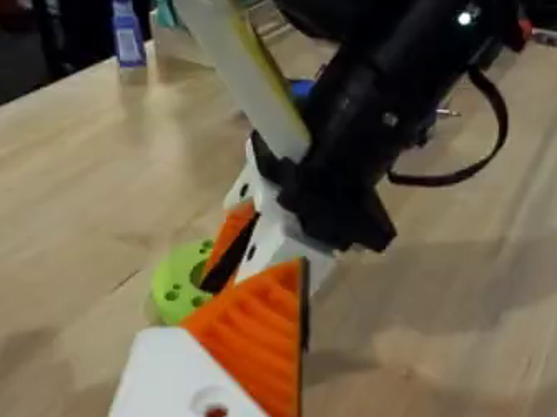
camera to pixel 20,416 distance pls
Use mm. Approximately 347 mm
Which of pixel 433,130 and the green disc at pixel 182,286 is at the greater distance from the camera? Pixel 433,130
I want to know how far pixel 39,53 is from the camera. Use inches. Approximately 125.4 in
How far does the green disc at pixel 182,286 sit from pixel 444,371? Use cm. Approximately 18.0 cm
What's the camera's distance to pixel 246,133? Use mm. Approximately 634 mm
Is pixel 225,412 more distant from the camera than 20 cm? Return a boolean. False
